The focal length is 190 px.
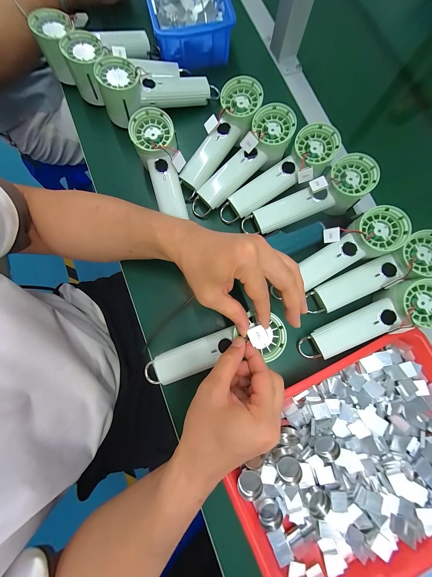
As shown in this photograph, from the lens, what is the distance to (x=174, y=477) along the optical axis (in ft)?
0.558

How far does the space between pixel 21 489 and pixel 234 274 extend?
0.304 metres

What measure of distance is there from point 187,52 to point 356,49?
0.346 meters

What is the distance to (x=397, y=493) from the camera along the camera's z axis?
0.248 m

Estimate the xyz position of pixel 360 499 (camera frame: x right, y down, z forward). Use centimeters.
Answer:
(18.1, 26.3, 24.4)

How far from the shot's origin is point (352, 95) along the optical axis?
20.24 inches

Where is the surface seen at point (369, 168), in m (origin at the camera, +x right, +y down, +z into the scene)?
(0.217, -0.170, 0.275)

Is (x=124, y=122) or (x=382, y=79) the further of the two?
(x=382, y=79)

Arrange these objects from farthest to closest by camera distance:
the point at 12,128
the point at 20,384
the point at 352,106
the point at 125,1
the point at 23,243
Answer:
1. the point at 352,106
2. the point at 12,128
3. the point at 125,1
4. the point at 23,243
5. the point at 20,384

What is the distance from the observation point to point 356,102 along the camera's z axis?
21.31 inches

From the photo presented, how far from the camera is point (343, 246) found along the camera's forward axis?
10.81 inches

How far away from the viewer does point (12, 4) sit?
0.302m

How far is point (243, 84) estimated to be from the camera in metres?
0.290

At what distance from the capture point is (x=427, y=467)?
261 mm

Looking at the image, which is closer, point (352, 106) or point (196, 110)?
point (196, 110)

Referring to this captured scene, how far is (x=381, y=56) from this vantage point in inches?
17.17

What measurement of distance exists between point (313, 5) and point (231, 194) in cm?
32.8

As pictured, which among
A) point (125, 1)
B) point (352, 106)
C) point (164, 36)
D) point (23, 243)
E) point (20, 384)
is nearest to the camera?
point (20, 384)

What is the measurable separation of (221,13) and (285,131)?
0.270m

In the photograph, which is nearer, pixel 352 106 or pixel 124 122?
pixel 124 122

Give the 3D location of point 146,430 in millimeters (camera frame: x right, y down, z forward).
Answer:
(-128, 263, 361)

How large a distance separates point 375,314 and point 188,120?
1.457 ft

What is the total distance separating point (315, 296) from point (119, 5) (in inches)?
27.32
